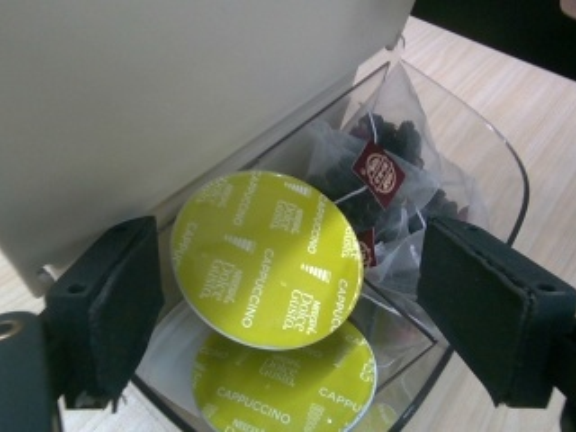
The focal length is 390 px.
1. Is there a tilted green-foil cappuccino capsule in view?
Yes
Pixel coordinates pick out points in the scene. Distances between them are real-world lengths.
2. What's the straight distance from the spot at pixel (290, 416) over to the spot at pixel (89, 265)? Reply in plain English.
The distance is about 2.6 in.
